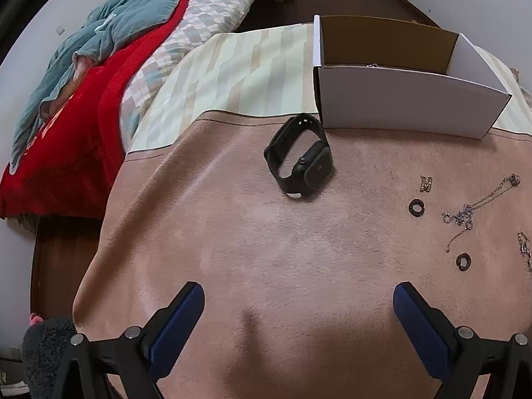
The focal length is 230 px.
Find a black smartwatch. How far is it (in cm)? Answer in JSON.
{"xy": [299, 160], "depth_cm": 15.6}
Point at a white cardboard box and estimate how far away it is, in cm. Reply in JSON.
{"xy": [401, 100], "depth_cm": 15.9}
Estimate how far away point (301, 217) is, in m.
0.18
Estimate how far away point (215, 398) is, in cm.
13.3
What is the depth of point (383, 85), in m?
0.15
